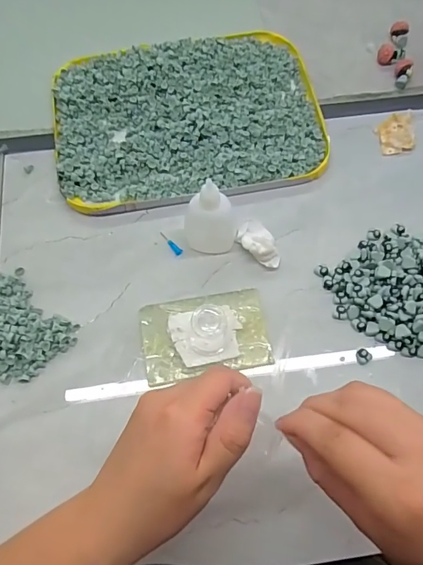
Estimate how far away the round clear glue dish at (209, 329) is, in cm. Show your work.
Opposite edges: (209, 303), (209, 355)
Physical span ≈ 4.2 cm
Span in the image = 355 − 303 = 52 px
Focal length ≈ 430 px
Distance from the camera = focal length × physical span / span in the image = 430 × 4.2 / 52 = 34.7 cm
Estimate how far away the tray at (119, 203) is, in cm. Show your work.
Opposite edges: (54, 141), (318, 99)
Physical span ≈ 27.9 cm
Span in the image = √((318 − 54)² + (141 − 99)²) = 267 px
Distance from the camera = focal length × physical span / span in the image = 430 × 27.9 / 267 = 44.9 cm
